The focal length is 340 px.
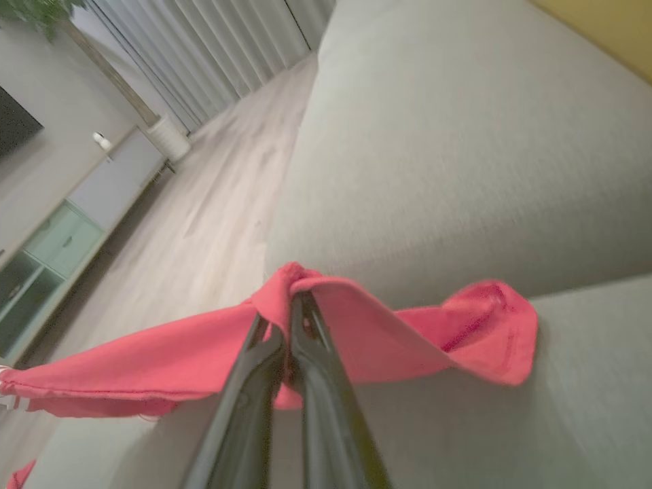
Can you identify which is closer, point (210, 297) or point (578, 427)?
point (578, 427)

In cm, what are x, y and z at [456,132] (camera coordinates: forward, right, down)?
(49.2, 17.6, -15.1)

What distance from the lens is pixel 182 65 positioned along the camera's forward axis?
3.373 metres

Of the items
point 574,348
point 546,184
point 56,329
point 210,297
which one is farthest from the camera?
point 56,329

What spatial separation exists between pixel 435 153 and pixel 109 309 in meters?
1.820

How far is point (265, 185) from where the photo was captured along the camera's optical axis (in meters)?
1.679

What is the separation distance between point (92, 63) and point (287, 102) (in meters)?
1.905

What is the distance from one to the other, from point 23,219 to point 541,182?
277.5 cm

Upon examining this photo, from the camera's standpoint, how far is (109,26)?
311.2 centimetres

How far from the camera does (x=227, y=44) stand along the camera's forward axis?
3.247 metres

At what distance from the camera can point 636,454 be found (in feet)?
0.582

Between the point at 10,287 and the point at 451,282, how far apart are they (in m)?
2.235

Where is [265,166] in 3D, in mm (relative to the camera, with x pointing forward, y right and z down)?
(1855, -338, -427)

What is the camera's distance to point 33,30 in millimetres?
2423

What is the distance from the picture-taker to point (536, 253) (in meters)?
0.398

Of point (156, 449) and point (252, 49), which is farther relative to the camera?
point (252, 49)

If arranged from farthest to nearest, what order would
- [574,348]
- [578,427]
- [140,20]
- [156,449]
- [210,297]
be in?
[140,20] → [210,297] → [156,449] → [574,348] → [578,427]

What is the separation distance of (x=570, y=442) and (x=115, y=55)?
160.99 inches

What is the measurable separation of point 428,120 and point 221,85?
11.599 ft

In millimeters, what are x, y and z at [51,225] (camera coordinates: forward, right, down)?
(1831, -1656, -122)

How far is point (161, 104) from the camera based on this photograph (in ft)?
11.540

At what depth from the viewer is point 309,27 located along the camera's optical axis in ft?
10.370

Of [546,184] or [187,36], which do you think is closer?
[546,184]
